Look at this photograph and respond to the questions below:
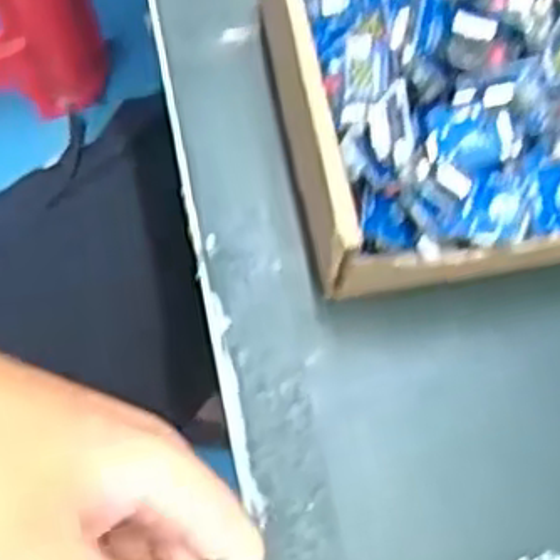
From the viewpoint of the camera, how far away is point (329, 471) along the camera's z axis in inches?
14.54

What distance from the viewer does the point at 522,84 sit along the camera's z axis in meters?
0.34

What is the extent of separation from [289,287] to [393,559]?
105 mm

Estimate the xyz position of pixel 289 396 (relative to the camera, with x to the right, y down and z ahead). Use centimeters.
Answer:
(0.3, 4.3, 37.1)

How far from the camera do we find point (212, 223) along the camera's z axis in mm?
389

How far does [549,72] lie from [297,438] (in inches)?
6.09

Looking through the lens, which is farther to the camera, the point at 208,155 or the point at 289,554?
the point at 208,155

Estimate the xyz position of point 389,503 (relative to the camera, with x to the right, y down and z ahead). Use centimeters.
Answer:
(4.0, 8.2, 37.0)

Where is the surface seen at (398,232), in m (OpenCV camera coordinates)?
(0.041, -0.016, 0.348)

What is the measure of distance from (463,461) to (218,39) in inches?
7.63

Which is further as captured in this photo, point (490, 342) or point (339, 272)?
point (490, 342)

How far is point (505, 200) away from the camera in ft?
1.14

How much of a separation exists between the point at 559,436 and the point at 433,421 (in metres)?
0.05

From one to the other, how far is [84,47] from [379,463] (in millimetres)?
1005

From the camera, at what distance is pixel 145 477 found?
31.4 centimetres

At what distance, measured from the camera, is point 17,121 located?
1249 millimetres

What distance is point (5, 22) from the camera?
3.766ft

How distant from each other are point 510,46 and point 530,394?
0.13m

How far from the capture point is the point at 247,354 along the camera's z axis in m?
0.38

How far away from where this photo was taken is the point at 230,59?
0.41m
